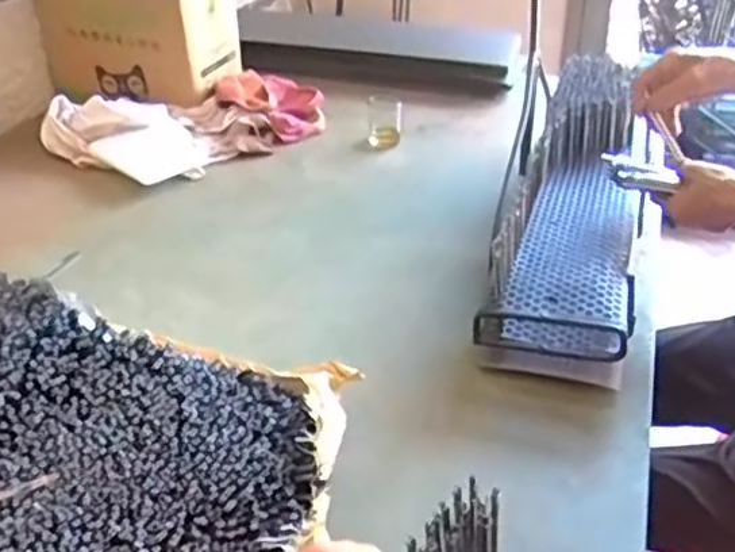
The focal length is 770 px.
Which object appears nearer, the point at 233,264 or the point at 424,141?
the point at 233,264

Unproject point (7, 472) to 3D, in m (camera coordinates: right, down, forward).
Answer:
(-0.256, 0.140, 0.564)

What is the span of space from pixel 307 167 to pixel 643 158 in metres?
0.527

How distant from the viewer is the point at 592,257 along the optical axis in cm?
83.1

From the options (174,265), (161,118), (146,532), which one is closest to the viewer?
(146,532)

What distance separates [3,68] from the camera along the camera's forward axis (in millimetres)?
1352

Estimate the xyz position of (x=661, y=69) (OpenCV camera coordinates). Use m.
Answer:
(0.362, -0.254, 0.926)

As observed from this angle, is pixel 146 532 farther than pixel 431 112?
No

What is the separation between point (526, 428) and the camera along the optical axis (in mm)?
736

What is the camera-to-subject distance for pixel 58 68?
1.424 metres

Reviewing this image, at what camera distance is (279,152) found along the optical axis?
4.251 feet

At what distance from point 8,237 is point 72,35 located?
1.510ft

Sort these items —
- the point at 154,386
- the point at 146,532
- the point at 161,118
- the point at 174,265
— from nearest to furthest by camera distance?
the point at 146,532
the point at 154,386
the point at 174,265
the point at 161,118

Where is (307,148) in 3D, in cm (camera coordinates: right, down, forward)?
(-10.1, -21.7, 131.3)

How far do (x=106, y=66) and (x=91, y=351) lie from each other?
86.4cm

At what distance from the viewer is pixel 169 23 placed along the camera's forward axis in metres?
1.273

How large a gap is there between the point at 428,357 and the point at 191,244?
0.409 metres

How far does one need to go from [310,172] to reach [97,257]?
35.9 cm

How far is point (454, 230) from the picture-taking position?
1033 mm

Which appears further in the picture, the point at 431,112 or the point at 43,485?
the point at 431,112

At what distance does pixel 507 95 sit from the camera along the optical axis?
152.5 cm

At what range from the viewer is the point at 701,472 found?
762mm

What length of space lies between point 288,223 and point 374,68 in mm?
470
